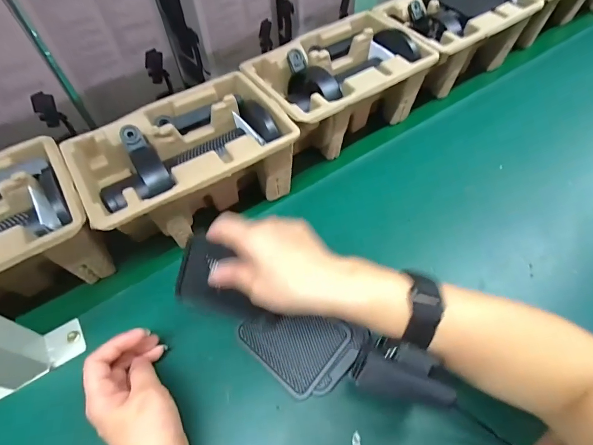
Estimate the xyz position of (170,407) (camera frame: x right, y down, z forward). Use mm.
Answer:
(-99, 146, 276)

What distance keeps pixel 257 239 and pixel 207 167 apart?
0.390 feet

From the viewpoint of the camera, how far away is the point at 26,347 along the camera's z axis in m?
0.323

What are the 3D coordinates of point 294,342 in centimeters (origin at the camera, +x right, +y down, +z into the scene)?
(-0.2, 11.9, 34.6)

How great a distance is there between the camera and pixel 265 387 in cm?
33.1

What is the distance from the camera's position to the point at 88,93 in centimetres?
48.6

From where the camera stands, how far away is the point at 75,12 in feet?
1.392

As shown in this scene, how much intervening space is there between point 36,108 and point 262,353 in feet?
1.410

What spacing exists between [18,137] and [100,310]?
269mm

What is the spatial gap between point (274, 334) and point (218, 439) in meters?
0.101

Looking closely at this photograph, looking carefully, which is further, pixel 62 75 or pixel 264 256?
pixel 62 75

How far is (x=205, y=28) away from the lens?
1.554ft

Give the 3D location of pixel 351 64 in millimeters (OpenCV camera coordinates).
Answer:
(80, -230, 507)

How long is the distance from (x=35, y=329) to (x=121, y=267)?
10.1 cm

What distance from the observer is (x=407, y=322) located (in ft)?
0.834

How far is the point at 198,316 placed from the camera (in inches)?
14.73

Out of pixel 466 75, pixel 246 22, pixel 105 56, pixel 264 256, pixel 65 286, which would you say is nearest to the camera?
pixel 264 256

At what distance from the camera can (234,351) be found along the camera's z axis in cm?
34.7

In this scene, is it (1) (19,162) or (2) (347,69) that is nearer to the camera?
(1) (19,162)

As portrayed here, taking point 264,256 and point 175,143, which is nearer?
point 264,256

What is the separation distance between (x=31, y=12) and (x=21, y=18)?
0.014 metres

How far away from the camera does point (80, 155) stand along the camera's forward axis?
14.89 inches

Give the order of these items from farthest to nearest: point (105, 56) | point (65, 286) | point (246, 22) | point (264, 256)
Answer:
point (246, 22)
point (105, 56)
point (65, 286)
point (264, 256)
